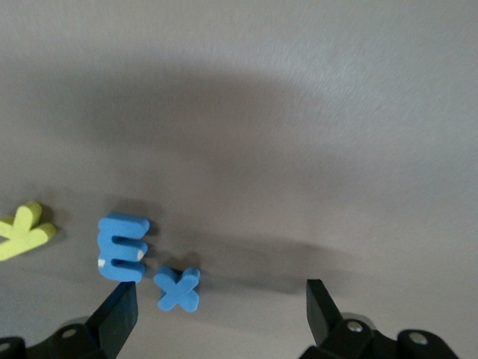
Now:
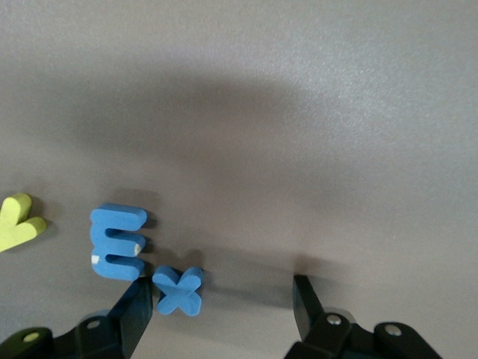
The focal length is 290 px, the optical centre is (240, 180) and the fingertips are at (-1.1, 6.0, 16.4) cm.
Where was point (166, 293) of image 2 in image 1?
[167, 291]
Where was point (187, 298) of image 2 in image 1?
[186, 296]
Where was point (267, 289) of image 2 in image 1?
[270, 278]
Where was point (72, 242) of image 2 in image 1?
[80, 246]
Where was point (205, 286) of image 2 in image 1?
[202, 284]
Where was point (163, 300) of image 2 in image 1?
[163, 297]
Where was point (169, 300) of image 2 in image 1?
[169, 297]
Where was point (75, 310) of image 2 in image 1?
[83, 308]
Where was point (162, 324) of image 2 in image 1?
[164, 317]
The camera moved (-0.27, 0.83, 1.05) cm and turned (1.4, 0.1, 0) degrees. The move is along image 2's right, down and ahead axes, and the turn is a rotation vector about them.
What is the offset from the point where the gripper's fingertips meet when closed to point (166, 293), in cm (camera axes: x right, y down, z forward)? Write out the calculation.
Same point in image 1: (167, 291)
Lens distortion: small
Corrected for the turn = (167, 291) rotated by (-1.4, -0.1, 0) degrees = (166, 299)
Parallax in y = 299 − 293 = 6 px, too small to triangulate
Estimated depth ≈ 14.4 cm
Right of the camera = (x − centre x) × depth ÷ focal length = (166 − 240) × 14.4 ÷ 290 = -3.7 cm
Down from the camera = (y − centre y) × depth ÷ focal length = (293 − 180) × 14.4 ÷ 290 = 5.6 cm
Offset = (right, down, depth) − fingertips = (-3.7, 5.6, 14.4) − (-1.1, 6.0, 16.4) = (-2.6, -0.4, -2.0) cm
Between the fingers? maybe
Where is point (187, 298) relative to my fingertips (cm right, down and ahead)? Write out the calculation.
Same point in image 1: (186, 296)
Lens distortion: small
Corrected for the turn = (186, 296) rotated by (-1.4, -0.1, 0) degrees = (185, 304)
Parallax in y = 304 − 298 = 6 px, too small to triangulate
Estimated depth ≈ 14.4 cm
Right of the camera = (x − centre x) × depth ÷ focal length = (187 − 240) × 14.4 ÷ 290 = -2.6 cm
Down from the camera = (y − centre y) × depth ÷ focal length = (298 − 180) × 14.4 ÷ 290 = 5.9 cm
Offset = (right, down, depth) − fingertips = (-2.6, 5.9, 14.4) − (-1.1, 6.0, 16.4) = (-1.5, -0.1, -2.0) cm
Between the fingers? yes
